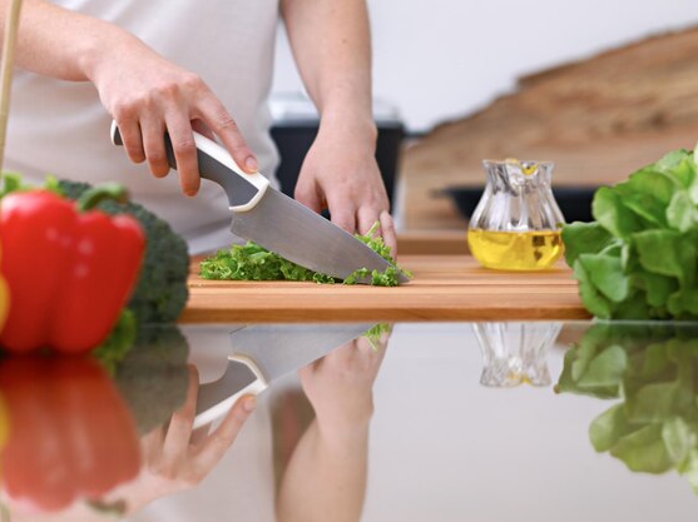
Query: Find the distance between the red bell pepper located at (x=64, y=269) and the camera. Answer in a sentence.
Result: The red bell pepper located at (x=64, y=269) lies at roughly 1.27 metres from the camera.
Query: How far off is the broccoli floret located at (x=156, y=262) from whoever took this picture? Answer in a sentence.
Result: From the viewpoint of this photo, the broccoli floret located at (x=156, y=262) is 1.38 metres away.
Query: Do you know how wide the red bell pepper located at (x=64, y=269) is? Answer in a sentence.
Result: The real width of the red bell pepper located at (x=64, y=269) is roughly 0.09 metres.
